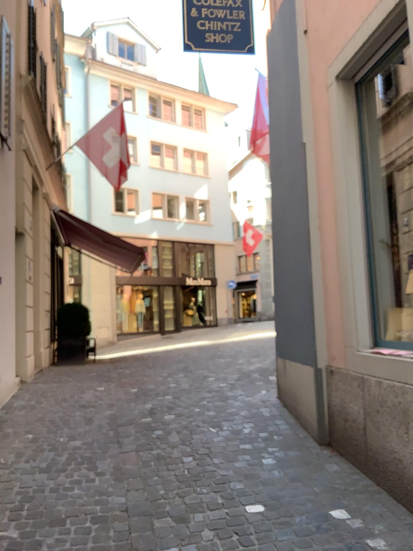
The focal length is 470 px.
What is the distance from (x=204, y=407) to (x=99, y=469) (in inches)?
61.2

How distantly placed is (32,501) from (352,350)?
2293mm

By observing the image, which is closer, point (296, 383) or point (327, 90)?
point (327, 90)

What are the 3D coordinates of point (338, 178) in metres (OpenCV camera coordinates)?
(0.97, -0.71, 3.47)

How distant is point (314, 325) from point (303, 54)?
7.56 feet

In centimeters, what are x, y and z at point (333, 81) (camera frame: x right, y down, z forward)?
(96, -146, 353)

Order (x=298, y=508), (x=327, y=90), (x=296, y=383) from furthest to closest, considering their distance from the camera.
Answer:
(x=296, y=383) > (x=327, y=90) > (x=298, y=508)

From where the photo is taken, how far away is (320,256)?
3.80 meters

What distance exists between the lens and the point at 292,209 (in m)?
4.24

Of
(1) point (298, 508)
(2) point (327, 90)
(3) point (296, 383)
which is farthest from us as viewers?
(3) point (296, 383)

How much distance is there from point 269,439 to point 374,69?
2904 mm

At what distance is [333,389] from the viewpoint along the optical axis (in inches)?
141

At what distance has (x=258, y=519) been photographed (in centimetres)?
259

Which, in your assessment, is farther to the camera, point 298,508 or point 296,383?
point 296,383

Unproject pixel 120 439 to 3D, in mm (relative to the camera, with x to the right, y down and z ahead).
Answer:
(-720, 1368, 3854)

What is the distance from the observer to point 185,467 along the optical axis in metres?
3.30

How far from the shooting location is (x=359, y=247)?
10.9ft

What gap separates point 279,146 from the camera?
172 inches

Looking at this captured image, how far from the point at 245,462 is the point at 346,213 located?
1.95m

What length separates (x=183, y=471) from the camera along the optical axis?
3229mm

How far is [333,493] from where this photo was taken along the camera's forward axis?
9.32 feet

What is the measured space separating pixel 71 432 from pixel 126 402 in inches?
36.7
